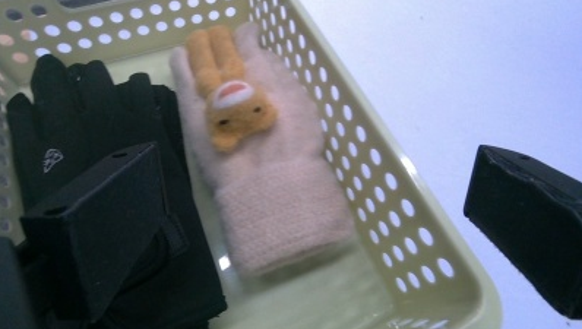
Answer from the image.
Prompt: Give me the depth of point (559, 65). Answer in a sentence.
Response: From the viewpoint of this photo, point (559, 65) is 0.313 metres away.

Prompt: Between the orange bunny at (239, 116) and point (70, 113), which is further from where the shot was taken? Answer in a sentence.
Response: In terms of distance to the camera, between point (70, 113) and the orange bunny at (239, 116) the larger belongs to point (70, 113).

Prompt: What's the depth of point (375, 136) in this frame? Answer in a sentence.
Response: In camera coordinates, point (375, 136) has a depth of 0.157 metres.

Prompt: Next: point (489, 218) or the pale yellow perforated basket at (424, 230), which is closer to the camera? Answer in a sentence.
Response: Out of point (489, 218) and the pale yellow perforated basket at (424, 230), closest to the camera is point (489, 218).

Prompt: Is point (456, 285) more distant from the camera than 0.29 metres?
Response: no

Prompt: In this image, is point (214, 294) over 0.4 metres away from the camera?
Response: no

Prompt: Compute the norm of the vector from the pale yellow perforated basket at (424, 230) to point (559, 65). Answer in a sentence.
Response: The real-world distance between the pale yellow perforated basket at (424, 230) and point (559, 65) is approximately 0.300 metres.

